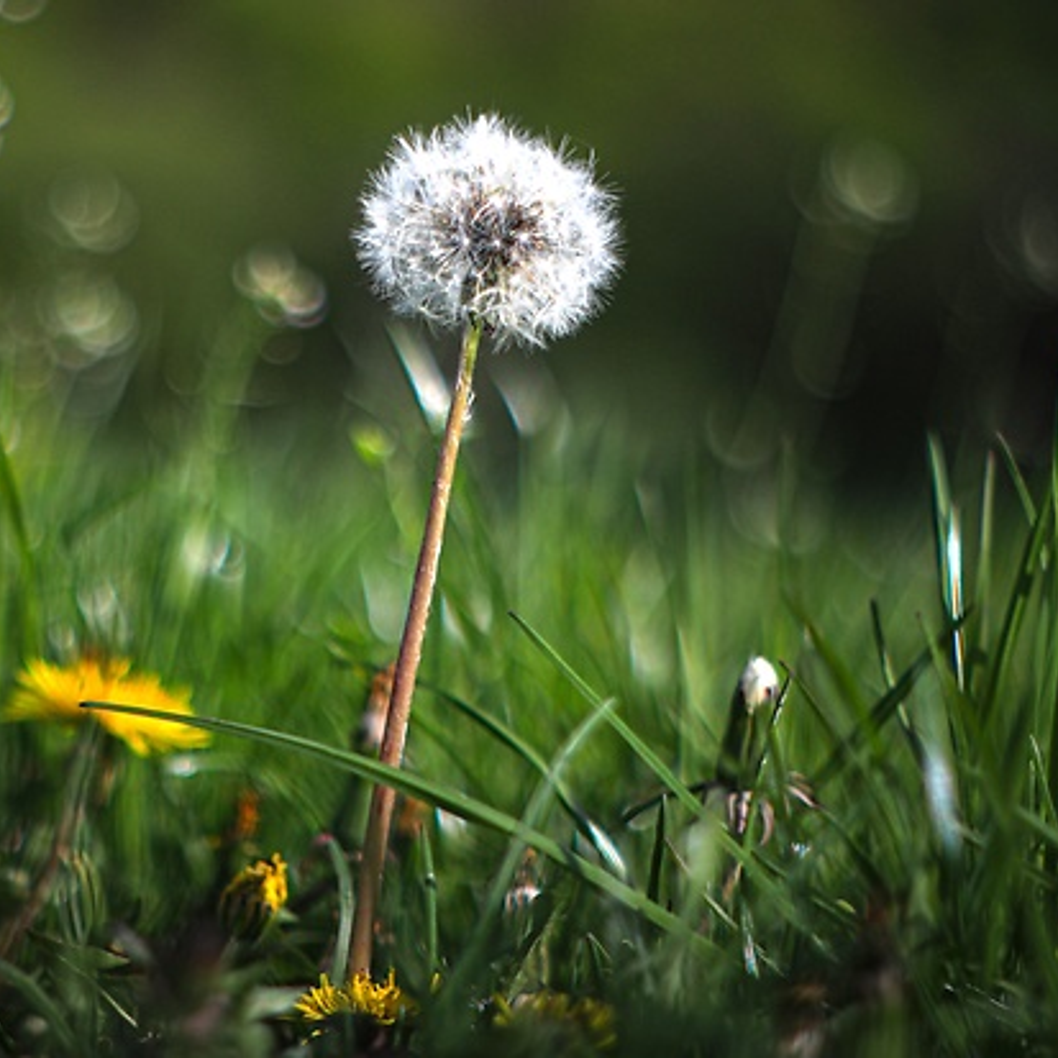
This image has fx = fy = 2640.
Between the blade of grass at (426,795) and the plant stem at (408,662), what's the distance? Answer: about 2.2cm
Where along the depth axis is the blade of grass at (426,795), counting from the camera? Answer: about 42.5cm
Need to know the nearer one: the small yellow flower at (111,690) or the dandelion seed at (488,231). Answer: the dandelion seed
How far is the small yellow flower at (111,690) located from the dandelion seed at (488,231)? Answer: about 13.7cm
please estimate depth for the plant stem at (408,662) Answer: about 42.6cm
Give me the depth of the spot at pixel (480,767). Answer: about 60.1cm
